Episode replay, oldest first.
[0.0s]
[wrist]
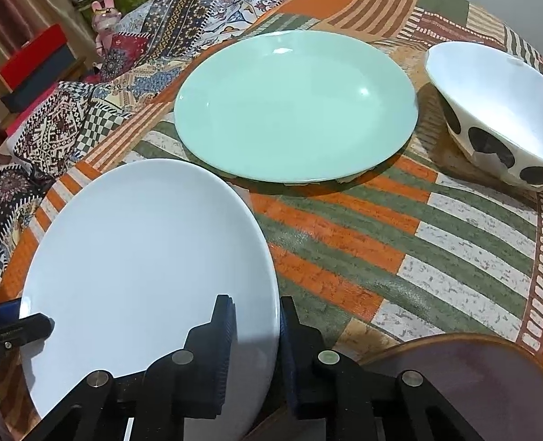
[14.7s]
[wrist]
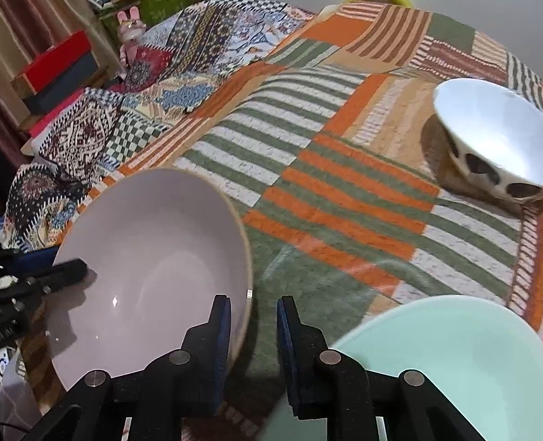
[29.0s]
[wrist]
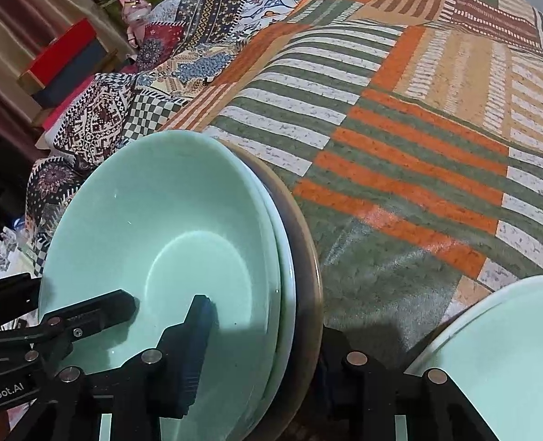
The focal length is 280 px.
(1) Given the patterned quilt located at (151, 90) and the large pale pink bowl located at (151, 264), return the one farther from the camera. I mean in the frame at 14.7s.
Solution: patterned quilt
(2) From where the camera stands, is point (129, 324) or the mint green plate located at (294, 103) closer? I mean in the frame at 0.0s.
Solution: point (129, 324)
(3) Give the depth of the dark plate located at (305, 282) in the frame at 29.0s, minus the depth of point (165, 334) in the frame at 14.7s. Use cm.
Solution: -5.5
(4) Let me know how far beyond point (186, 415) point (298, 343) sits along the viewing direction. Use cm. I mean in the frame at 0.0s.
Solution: 2.6
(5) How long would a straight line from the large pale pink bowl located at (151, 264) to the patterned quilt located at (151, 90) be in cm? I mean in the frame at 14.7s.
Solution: 52.4
